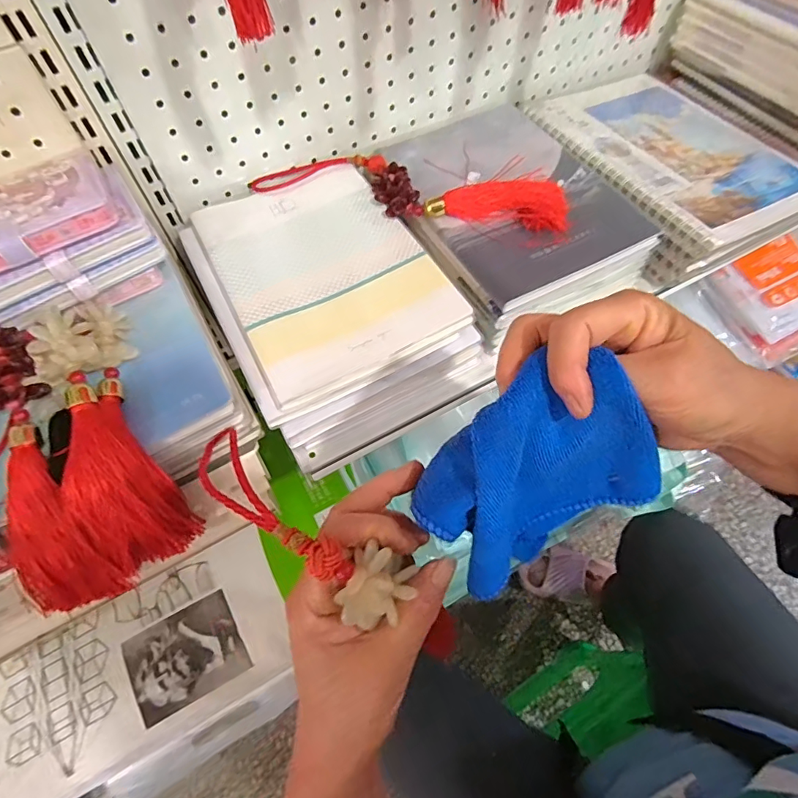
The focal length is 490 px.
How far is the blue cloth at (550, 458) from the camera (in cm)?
26.1
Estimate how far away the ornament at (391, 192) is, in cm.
49.3
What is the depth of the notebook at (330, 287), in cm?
45.0
